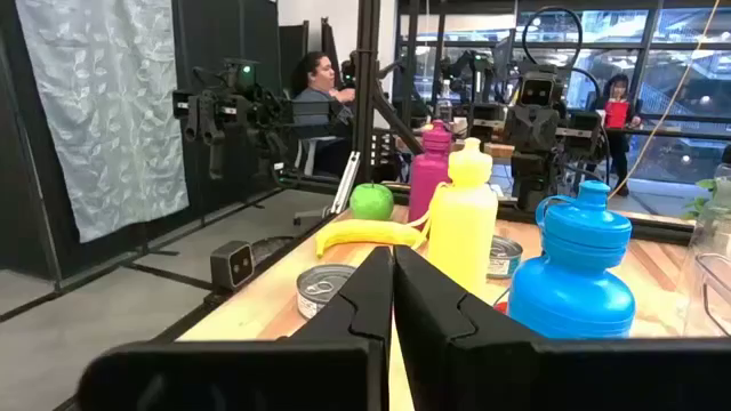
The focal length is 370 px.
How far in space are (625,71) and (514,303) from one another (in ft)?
16.63

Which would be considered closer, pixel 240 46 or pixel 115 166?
pixel 115 166

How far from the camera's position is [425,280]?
3.19 inches

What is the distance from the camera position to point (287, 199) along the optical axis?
142.98 inches

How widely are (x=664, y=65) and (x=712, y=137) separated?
3.066 feet

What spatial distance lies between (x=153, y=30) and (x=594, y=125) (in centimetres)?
256.3

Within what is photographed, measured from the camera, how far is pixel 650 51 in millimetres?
4022

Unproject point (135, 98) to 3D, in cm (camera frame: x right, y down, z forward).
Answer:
(-137.8, -63.0, 221.7)

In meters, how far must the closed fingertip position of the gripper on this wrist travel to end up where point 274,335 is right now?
0.31

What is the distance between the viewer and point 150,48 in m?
2.26

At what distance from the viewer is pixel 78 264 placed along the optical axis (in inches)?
80.66

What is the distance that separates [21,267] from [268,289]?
234.9 cm

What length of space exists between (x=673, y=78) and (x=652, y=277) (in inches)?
187.76

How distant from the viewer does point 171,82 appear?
2.44 metres

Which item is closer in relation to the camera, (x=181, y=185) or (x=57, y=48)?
(x=57, y=48)

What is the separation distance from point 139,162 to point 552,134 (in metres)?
2.43

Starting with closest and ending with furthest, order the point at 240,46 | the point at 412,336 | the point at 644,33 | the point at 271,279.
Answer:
the point at 412,336, the point at 271,279, the point at 240,46, the point at 644,33

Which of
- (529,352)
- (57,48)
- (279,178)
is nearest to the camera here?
(529,352)

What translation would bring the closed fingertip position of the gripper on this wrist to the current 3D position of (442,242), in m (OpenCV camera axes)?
(0.079, 0.026, 0.316)

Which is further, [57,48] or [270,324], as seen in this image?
[57,48]

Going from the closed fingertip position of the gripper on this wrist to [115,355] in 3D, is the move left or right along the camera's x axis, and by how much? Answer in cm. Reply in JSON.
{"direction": "left", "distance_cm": 3.3}

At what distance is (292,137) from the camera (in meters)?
0.93

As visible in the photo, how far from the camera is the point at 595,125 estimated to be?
55.2 cm

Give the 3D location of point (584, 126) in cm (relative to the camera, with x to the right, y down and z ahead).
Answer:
(33.3, -11.7, 55.9)

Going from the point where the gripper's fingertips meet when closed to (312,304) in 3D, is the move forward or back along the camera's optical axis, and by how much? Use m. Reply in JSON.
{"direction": "forward", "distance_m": 0.282}

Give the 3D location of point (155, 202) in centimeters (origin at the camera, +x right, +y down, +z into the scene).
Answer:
(-138.5, -0.5, 245.6)

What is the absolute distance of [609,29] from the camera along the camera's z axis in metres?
4.10
